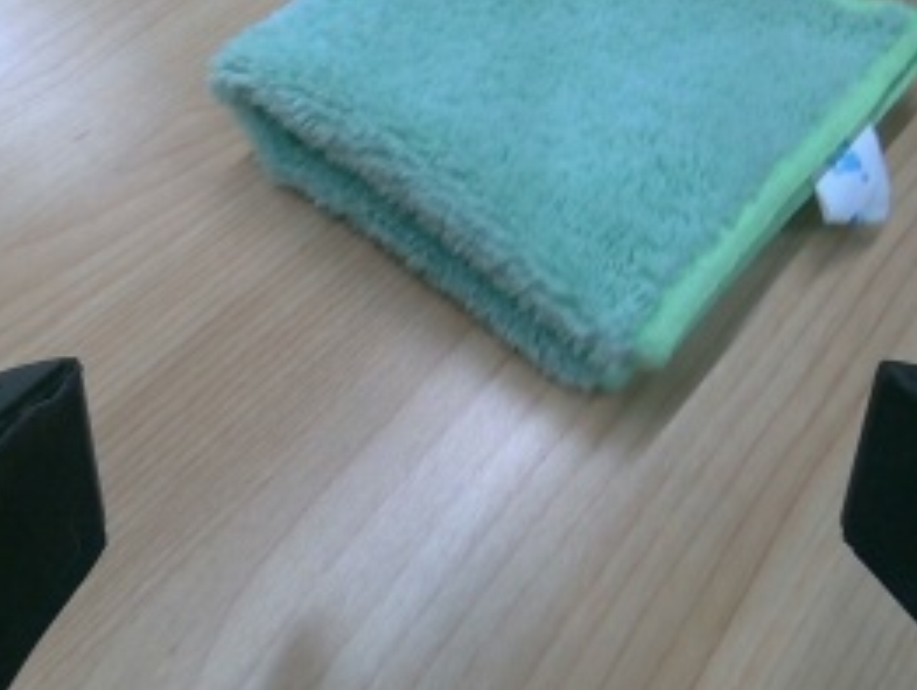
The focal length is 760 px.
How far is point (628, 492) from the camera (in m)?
0.15
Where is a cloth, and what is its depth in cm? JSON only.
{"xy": [593, 141], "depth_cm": 16.1}
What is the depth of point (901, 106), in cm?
19.2
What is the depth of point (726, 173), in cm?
15.8
